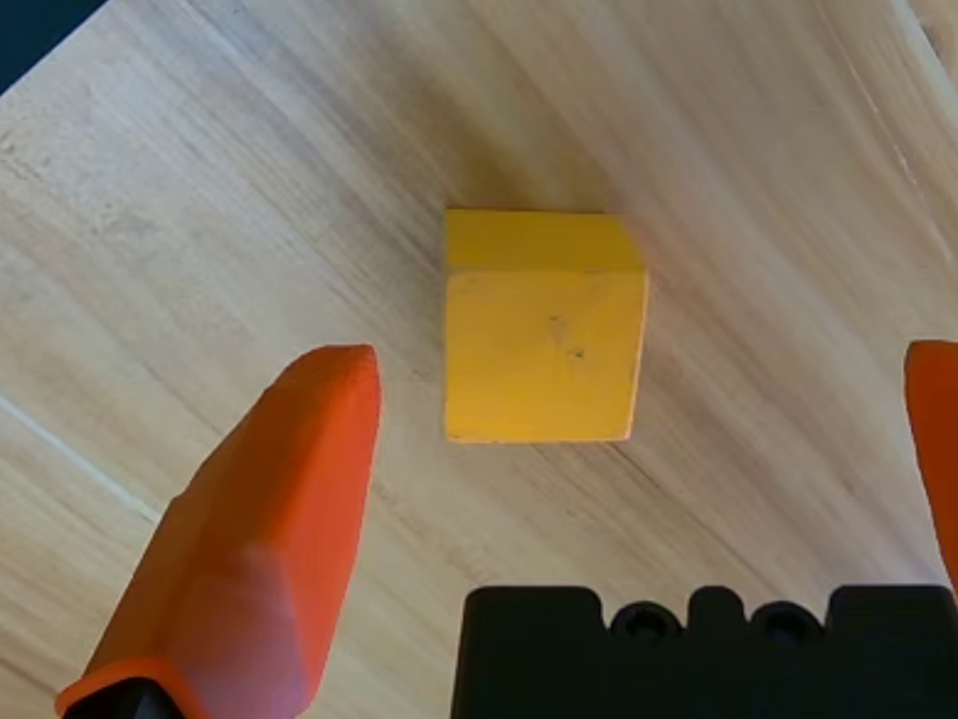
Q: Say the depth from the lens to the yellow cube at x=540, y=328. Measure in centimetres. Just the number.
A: 19.2
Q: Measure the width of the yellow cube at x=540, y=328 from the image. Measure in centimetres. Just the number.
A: 4.0
